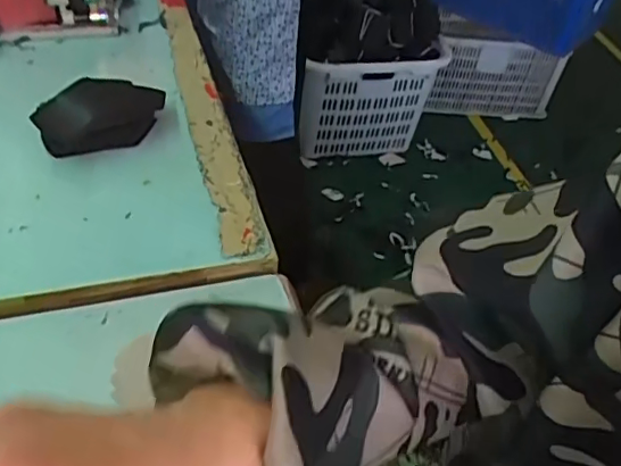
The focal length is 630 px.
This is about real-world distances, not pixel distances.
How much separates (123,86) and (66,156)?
0.12m

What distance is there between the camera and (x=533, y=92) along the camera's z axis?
8.618 feet

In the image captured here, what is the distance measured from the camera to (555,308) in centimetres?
26.7

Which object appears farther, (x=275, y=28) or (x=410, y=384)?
(x=275, y=28)

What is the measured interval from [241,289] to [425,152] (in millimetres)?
1690

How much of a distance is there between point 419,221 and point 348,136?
1.251 feet

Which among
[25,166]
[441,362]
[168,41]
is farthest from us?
[168,41]

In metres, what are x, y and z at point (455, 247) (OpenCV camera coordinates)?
(0.072, 0.007, 0.316)

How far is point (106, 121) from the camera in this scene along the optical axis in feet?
2.69

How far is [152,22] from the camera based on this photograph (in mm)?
1099

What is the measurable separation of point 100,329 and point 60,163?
0.817 ft

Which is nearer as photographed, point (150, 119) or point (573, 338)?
point (573, 338)

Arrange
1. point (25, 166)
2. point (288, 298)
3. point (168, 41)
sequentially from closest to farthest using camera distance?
point (288, 298)
point (25, 166)
point (168, 41)

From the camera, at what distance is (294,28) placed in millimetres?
1180

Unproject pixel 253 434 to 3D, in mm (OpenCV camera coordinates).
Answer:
(-23, 80, 251)

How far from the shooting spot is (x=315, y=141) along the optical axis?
2.14 metres

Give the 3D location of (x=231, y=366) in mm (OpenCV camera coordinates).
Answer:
(-31, 52, 248)

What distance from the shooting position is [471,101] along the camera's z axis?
259.8cm

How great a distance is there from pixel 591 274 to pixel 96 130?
69.1 cm

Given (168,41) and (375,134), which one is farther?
(375,134)

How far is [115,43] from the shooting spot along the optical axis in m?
1.03

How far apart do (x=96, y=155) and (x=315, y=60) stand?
116.9cm

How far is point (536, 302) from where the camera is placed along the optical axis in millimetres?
267
